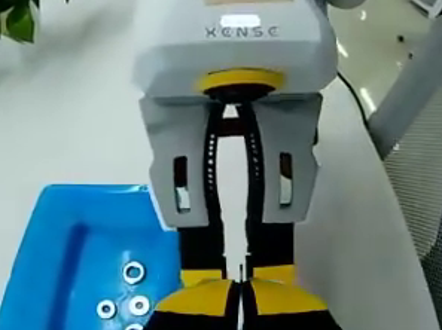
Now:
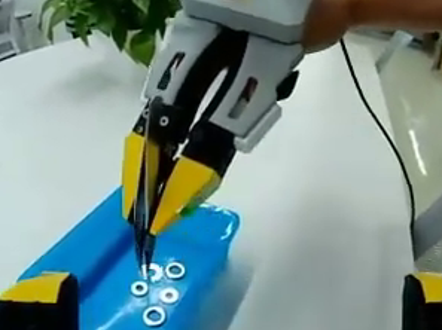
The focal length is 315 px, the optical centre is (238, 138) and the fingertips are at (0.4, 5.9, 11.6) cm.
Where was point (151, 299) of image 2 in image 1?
[123, 317]
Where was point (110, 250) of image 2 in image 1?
[61, 274]
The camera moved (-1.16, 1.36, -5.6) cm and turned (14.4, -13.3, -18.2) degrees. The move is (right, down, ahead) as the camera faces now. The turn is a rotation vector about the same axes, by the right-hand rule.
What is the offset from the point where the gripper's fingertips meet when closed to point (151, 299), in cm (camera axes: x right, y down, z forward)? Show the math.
In image 1: (123, 317)
Lens distortion: noticeable, but triangulation still works here
Corrected for the turn = (123, 317) rotated by (-14.4, 13.3, 18.2) degrees = (121, 377)
Parallax in y = 377 - 299 = 78 px
Pixels from centre = 377 - 138 = 239 px
Depth = (focal length * move down - pixels from centre * move ahead) / parallax = (315 * 1.36 - 239 * (-5.6)) / 78 = (428.4 - (-1338.4)) / 78 = 1766.8 / 78 = 22.7 cm
Right of the camera ≈ -7.2 cm
Down from the camera ≈ 13.3 cm
Offset = (right, down, depth) - fingertips = (-7.2, 13.3, 22.7) - (0.4, 5.9, 11.6) = (-7.6, 7.4, 11.1) cm
Between the fingers? no
